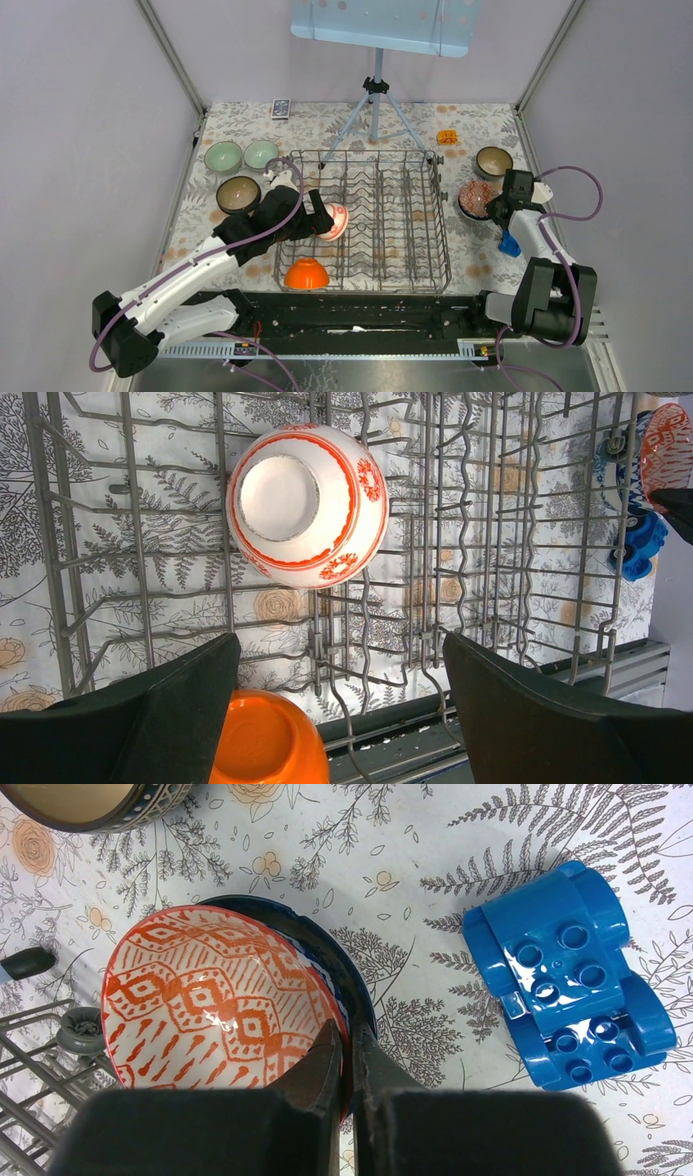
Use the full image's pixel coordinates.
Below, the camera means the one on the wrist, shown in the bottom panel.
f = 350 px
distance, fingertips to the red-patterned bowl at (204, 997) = 8 centimeters
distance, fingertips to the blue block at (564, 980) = 9 centimeters
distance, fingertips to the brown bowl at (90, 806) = 15 centimeters
